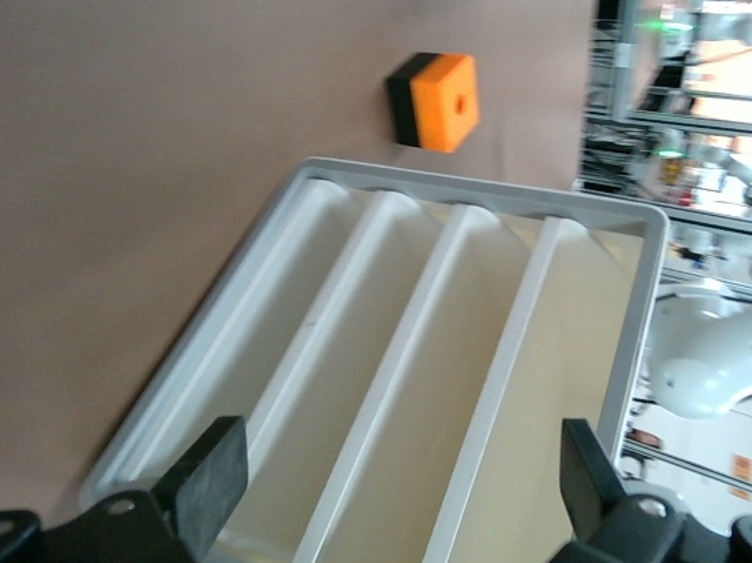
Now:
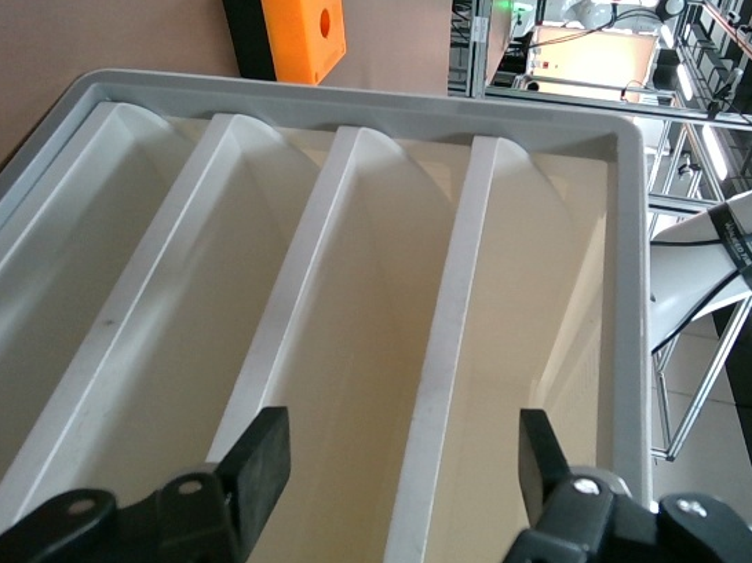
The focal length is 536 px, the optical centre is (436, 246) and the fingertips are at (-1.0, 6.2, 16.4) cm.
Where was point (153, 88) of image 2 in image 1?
[340, 172]
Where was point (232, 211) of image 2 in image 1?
[384, 254]
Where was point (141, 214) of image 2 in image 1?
[327, 250]
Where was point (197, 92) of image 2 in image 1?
[368, 176]
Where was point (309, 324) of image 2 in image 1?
[427, 335]
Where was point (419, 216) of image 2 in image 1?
[512, 262]
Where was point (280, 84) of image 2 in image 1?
[420, 172]
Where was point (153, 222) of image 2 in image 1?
[336, 262]
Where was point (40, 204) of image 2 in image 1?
[272, 245]
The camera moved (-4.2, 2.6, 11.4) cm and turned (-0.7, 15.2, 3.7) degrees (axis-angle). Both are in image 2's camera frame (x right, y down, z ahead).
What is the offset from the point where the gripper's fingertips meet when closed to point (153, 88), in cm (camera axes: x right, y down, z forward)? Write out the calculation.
In image 1: (340, 172)
Lens distortion: small
With the camera's turn undone = (340, 172) rotated by (0.7, -15.2, -3.7) degrees = (176, 170)
Disparity in y = 170 − 88 = 82 px
Pixels from centre = 170 − 246 = -76 px
Depth = (focal length × move down − pixels from centre × move ahead) ÷ disparity = (536 × 2.6 − (-76) × 11.4) ÷ 82 = (1393.6 − (-866.4)) ÷ 82 = 2260 ÷ 82 = 27.6 cm
Right of the camera = (x − centre x) × depth ÷ focal length = (153 − 436) × 27.6 ÷ 536 = -14.6 cm
Down from the camera = (y − centre y) × depth ÷ focal length = (88 − 246) × 27.6 ÷ 536 = -8.1 cm
From the fingertips = (right, down, depth) − fingertips = (-14.6, -8.1, 27.6) − (-1.0, 6.2, 16.4) = (-13.6, -14.3, 11.2) cm
If I closed now, would that point be between the fingertips? no
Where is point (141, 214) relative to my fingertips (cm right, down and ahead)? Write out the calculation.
In image 1: (327, 250)
Lens distortion: small
With the camera's turn undone = (327, 250) rotated by (0.7, -15.2, -3.7) degrees = (167, 256)
Disparity in y = 256 − 214 = 42 px
Pixels from centre = 256 − 246 = 10 px
Depth = (focal length × move down − pixels from centre × move ahead) ÷ disparity = (536 × 2.6 − 10 × 11.4) ÷ 42 = (1393.6 − 114) ÷ 42 = 1279.6 ÷ 42 = 30.5 cm
Right of the camera ≈ -17.0 cm
Down from the camera ≈ -1.9 cm
From the fingertips = (right, down, depth) − fingertips = (-17.0, -1.9, 30.5) − (-1.0, 6.2, 16.4) = (-16.0, -8.1, 14.1) cm
If I closed now, would that point be between the fingertips? no
